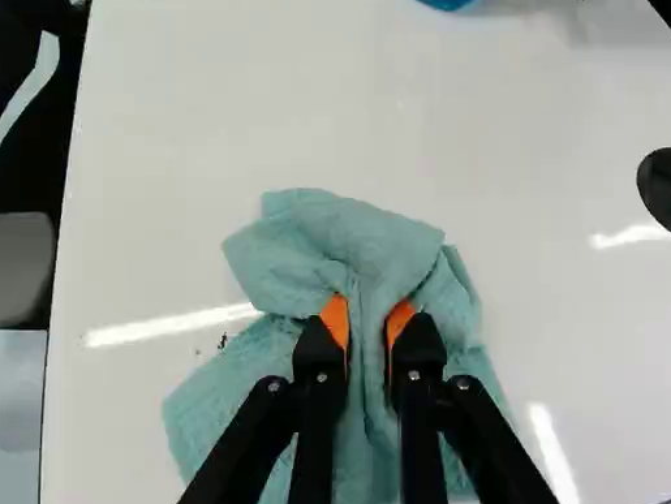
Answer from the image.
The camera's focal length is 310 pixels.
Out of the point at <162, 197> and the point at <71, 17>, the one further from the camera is the point at <71, 17>.
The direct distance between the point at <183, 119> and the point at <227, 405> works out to 24.1 cm.
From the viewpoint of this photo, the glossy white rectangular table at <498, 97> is 26.8 cm away.
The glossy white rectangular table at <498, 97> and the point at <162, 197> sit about 30.1 cm from each other.
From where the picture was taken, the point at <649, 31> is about 28.2 cm away.
